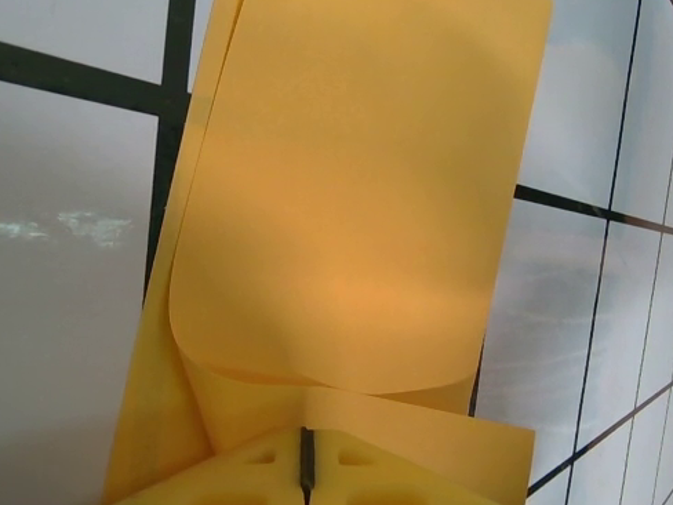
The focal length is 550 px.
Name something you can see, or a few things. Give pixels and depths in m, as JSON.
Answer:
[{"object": "paper", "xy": [344, 173], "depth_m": 0.096}]

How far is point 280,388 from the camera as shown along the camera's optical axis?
0.090 meters

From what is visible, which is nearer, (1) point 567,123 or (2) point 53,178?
(2) point 53,178

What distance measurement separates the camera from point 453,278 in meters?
0.129

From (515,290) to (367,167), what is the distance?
0.081 meters

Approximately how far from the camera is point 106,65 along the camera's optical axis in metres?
0.063

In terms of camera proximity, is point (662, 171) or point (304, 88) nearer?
point (304, 88)

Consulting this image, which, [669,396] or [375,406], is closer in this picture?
[375,406]

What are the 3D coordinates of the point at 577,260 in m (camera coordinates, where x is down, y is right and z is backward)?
(0.003, 0.085, -0.199)

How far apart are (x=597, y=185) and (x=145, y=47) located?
0.184 meters

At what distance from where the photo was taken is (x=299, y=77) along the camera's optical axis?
0.085 meters

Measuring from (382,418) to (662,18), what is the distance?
230 millimetres

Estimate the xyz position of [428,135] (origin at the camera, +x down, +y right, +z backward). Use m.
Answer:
(-0.024, 0.019, -0.113)

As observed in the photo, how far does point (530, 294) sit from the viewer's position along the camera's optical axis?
0.558 feet

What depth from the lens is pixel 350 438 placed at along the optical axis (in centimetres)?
8.7

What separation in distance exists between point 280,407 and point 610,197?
180 millimetres

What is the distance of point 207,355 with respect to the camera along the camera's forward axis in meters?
0.079

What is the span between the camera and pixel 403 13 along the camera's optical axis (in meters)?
0.102
